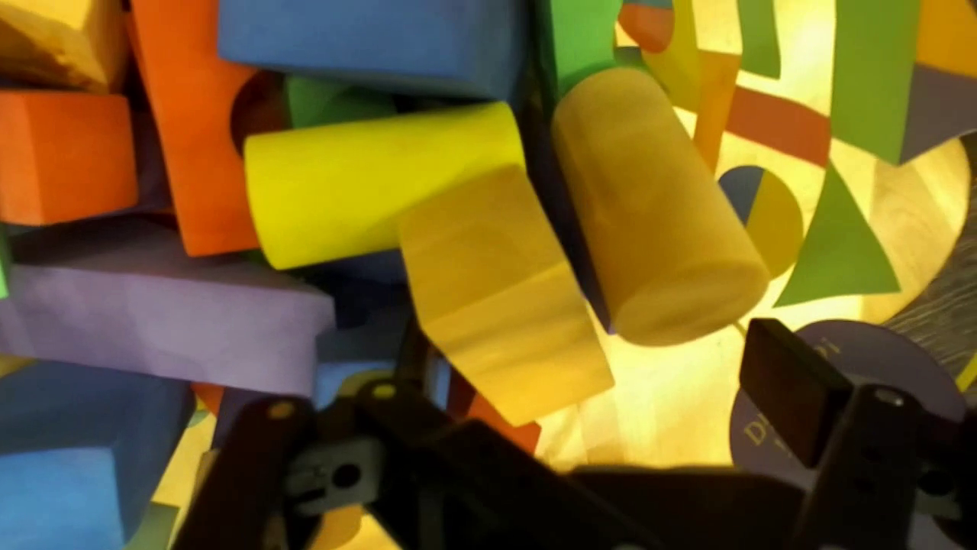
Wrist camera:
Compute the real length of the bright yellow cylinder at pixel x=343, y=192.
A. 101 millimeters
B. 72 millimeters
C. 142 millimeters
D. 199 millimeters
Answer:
B. 72 millimeters
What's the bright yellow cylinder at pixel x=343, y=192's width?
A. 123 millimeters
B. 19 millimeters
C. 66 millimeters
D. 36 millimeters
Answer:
D. 36 millimeters
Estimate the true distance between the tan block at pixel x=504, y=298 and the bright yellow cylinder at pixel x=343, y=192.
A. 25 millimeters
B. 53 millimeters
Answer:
B. 53 millimeters
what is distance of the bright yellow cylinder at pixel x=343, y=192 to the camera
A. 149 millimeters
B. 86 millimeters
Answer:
A. 149 millimeters
